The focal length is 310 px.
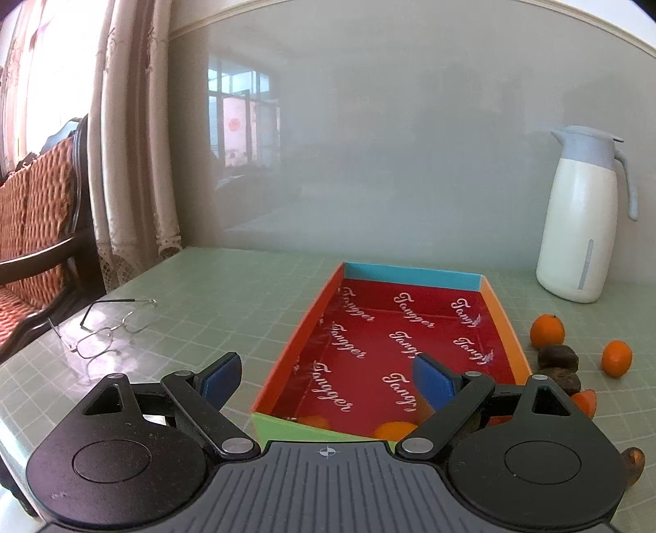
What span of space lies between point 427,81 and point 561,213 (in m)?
0.305

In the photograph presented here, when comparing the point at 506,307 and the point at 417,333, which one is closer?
the point at 417,333

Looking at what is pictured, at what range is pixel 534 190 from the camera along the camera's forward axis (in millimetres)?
430

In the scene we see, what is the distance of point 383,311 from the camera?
0.359 m

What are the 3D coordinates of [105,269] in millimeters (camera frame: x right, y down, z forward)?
(-508, -31, 566)

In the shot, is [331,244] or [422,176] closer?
[422,176]

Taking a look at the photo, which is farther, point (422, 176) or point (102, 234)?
point (102, 234)

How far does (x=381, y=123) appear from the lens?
472mm

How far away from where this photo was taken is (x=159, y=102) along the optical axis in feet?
1.619

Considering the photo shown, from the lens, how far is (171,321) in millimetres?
337

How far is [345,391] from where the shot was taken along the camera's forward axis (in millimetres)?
239

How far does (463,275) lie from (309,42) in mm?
491

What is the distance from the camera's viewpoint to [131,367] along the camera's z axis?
0.826ft

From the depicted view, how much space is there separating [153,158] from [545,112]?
0.763 m

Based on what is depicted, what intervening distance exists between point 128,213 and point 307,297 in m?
0.459

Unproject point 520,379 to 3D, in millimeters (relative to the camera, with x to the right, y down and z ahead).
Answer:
(134, 67, 176)

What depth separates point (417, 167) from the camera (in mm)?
483

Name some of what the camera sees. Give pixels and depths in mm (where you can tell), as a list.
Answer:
- box (410, 352)
- glossy grey panel (410, 143): 472 mm
- orange (393, 430): 161 mm
- counter (204, 295): 402 mm
